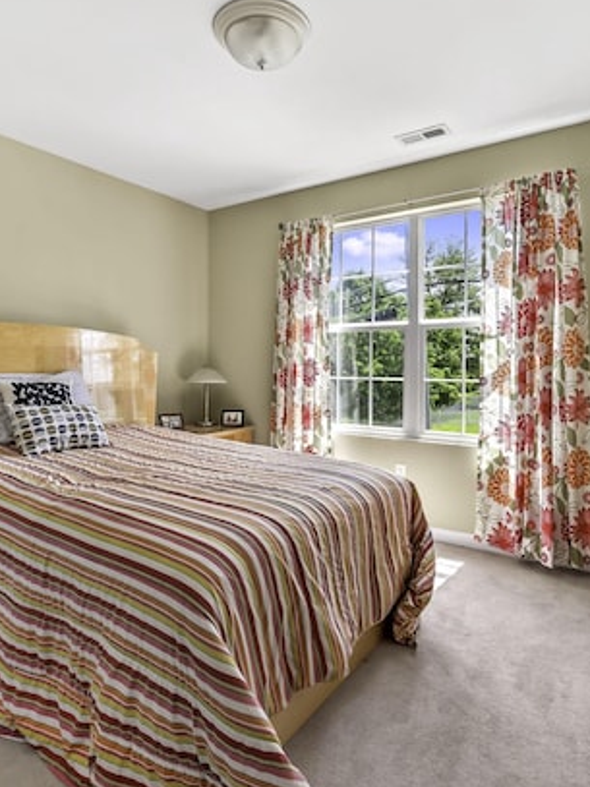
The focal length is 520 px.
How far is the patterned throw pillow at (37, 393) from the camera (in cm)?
283.4
